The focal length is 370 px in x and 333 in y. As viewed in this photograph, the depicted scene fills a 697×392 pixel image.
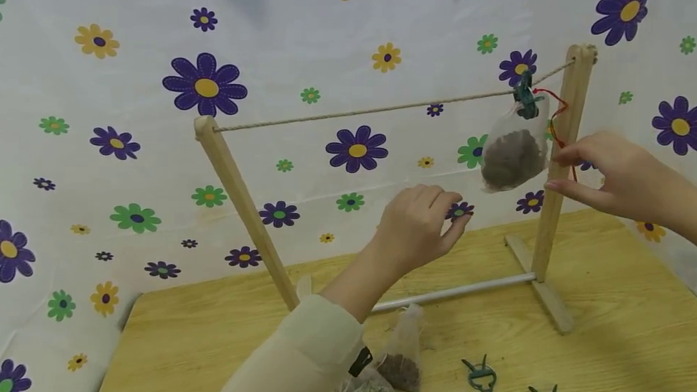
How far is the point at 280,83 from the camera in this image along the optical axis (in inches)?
19.72

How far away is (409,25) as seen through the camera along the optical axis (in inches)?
18.55

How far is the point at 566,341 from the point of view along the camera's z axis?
54.2 centimetres

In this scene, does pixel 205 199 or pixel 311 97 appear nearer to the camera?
pixel 311 97

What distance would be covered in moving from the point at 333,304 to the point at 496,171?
0.822 ft

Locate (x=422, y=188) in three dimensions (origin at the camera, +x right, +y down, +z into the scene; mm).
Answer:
(81, -9, 399)

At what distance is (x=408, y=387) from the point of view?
52.8cm

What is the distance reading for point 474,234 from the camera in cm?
73.6

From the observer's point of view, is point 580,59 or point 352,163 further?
point 352,163

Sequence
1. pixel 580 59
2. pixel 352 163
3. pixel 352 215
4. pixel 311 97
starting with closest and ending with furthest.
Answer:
pixel 580 59
pixel 311 97
pixel 352 163
pixel 352 215

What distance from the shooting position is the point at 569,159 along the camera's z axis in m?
0.357

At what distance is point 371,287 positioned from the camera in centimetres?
35.4

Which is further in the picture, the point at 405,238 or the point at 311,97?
the point at 311,97

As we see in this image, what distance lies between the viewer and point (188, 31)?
448mm

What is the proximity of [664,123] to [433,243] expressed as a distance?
453 millimetres

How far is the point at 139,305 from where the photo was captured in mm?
758

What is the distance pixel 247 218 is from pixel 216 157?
0.296 feet

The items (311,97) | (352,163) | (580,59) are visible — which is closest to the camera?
(580,59)

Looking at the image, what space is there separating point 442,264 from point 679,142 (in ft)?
1.429

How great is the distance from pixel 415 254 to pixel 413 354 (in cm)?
28.0

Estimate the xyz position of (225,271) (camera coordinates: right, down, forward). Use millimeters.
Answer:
(-247, 169, 763)

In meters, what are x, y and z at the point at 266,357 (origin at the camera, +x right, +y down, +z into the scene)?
(-0.067, 0.147, 0.307)

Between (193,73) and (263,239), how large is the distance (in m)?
0.248
